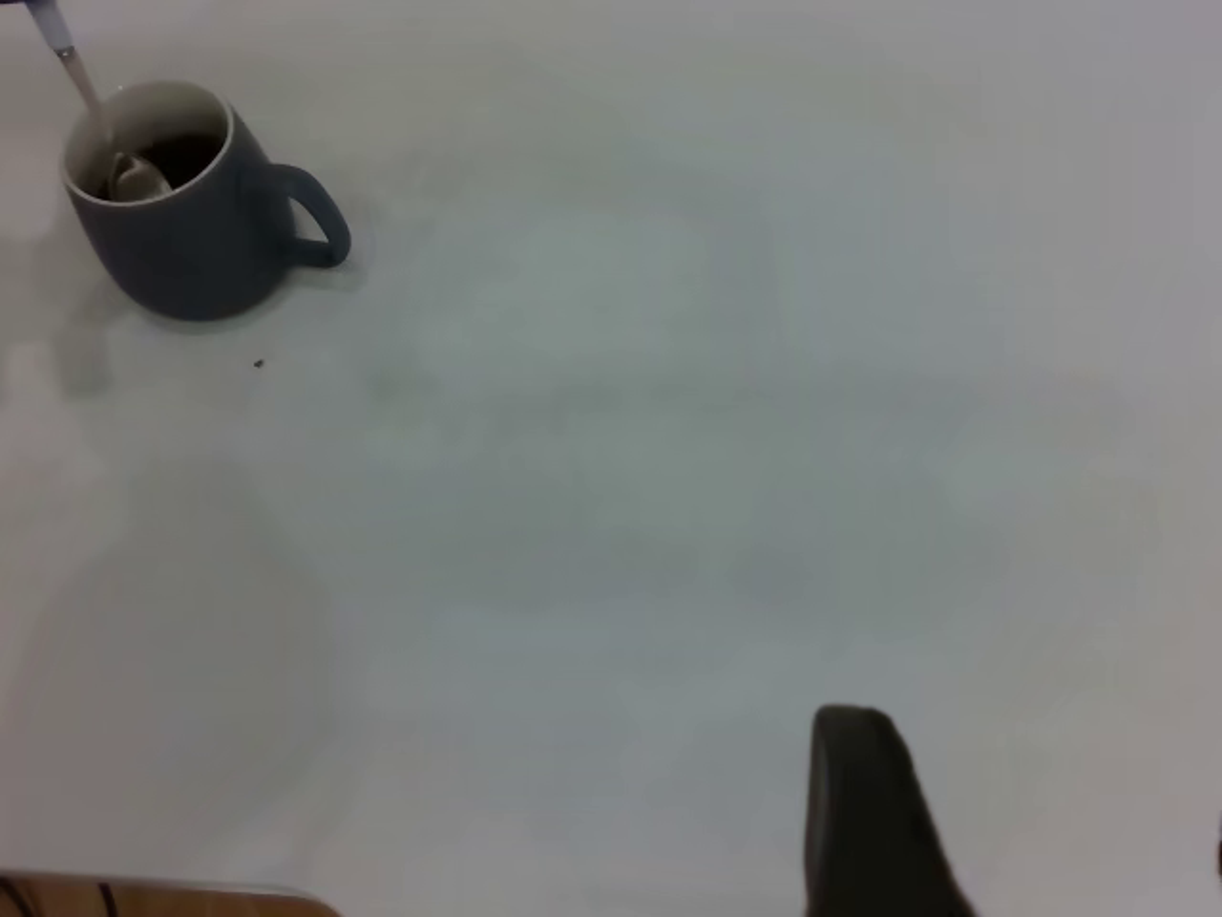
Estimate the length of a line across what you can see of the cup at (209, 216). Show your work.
Physical size ≈ 11.7 cm
Endpoints: (144, 85), (253, 304)
Size in pixels = √((253 − 144)² + (304 − 85)²) = 245 px
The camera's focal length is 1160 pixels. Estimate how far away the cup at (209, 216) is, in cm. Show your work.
Depth = focal length × physical size / size in pixels = 1160 × 11.7 / 245 = 55.4 cm
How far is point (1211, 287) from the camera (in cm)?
58.8
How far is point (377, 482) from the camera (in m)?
0.546
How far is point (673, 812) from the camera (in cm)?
46.4
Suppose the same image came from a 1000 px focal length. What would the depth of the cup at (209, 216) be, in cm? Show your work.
Depth = focal length × physical size / size in pixels = 1000 × 11.7 / 245 = 47.8 cm
